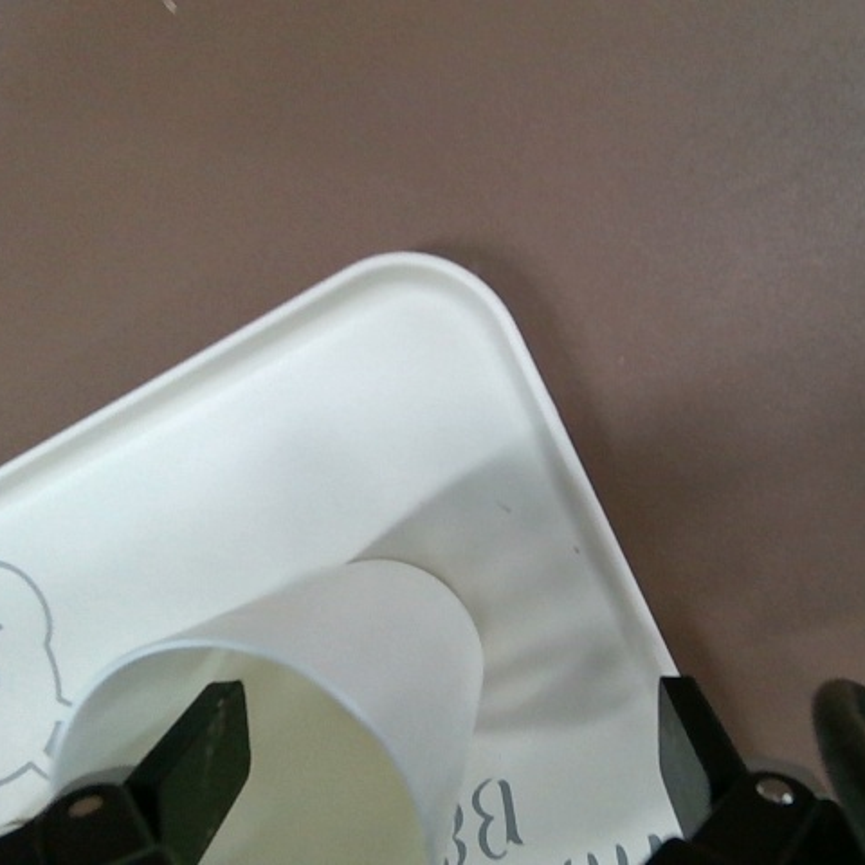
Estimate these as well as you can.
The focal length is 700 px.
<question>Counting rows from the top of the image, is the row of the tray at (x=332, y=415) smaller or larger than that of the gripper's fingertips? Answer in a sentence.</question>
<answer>The row number is smaller for the tray at (x=332, y=415).</answer>
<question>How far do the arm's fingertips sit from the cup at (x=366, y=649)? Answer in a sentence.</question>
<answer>From the fingertips, the distance to the cup at (x=366, y=649) comes to 1.1 inches.</answer>
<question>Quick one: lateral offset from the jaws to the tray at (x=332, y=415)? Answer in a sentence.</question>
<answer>To be in line with the tray at (x=332, y=415), the fingertips should slide 1.4 inches to the left.</answer>
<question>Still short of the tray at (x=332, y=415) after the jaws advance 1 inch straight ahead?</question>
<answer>yes</answer>
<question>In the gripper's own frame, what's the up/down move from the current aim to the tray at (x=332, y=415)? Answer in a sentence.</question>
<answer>The up/down move of the end effector in its own frame that lines it up with the tray at (x=332, y=415) is 2.4 inches up.</answer>
